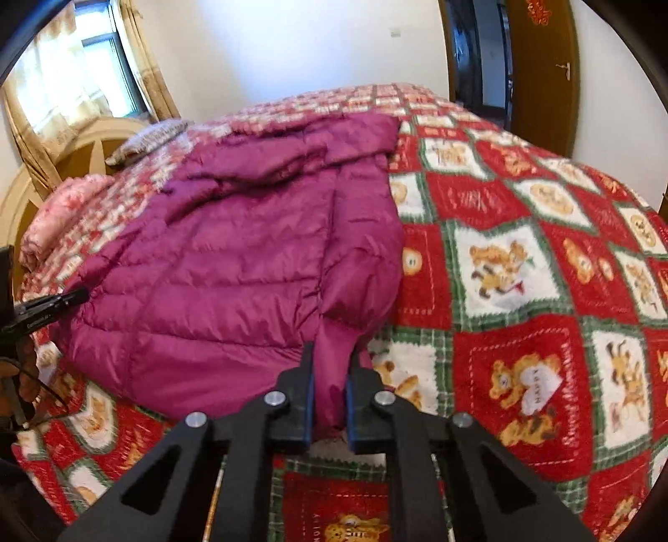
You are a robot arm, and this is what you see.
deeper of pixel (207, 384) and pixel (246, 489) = pixel (207, 384)
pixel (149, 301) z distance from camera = 17.1 cm
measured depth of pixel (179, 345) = 14.2 cm
